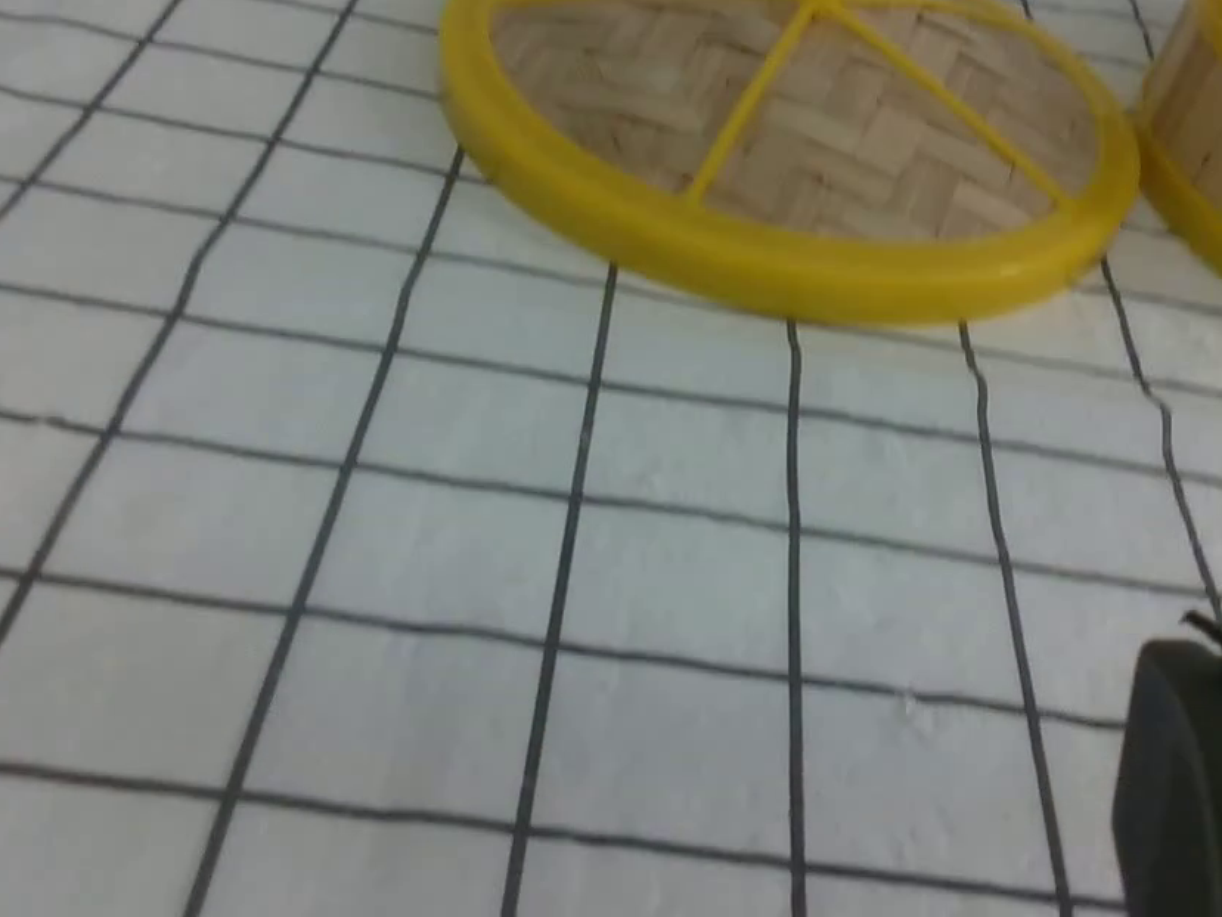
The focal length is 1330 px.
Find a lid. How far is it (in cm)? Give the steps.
Location: (782, 135)
Endpoints: (440, 40), (1132, 202)
Size in pixels = sqrt((1132 - 440)**2 + (202 - 40)**2) = 711 px
Actual size ~ 20.9 cm
Distance from the camera = focal length * actual size / size in pixels = 1330 * 20.9 / 711 = 39.1 cm
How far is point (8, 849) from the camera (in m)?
0.206
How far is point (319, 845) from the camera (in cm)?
21.6
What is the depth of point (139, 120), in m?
0.357
